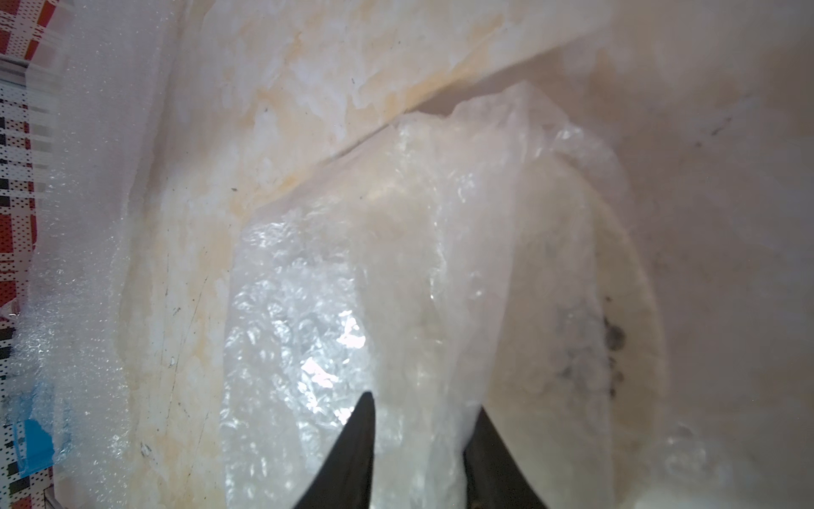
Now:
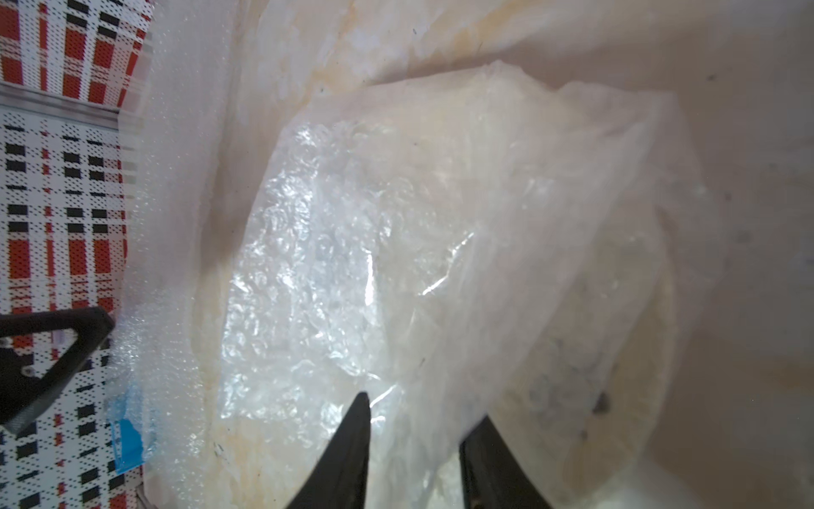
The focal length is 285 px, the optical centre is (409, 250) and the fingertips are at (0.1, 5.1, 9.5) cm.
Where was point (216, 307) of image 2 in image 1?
[148, 304]
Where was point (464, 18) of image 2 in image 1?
[394, 82]
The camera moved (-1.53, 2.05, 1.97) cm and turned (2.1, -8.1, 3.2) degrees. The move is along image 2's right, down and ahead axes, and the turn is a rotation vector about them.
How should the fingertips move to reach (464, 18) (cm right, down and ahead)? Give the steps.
Same point in image 1: (394, 82)
Lens distortion: small
Corrected for the turn = (394, 82) rotated by (-2.1, 8.1, -3.2) degrees = (425, 96)
Disparity in y = 96 − 18 = 78 px
Pixels from centre = 96 − 250 = -154 px
Depth = (focal length × move down − pixels from centre × move ahead) ÷ disparity = (285 × 2.05 − (-154) × 1.97) ÷ 78 = (584.25 − (-303.38)) ÷ 78 = 887.63 ÷ 78 = 11.4 cm
Right of the camera ≈ 2.2 cm
Down from the camera ≈ -8.7 cm
Offset = (right, down, depth) − fingertips = (2.2, -8.7, 11.4) − (0.1, 5.1, 9.5) = (2.1, -13.8, 1.9) cm
Between the fingers? no
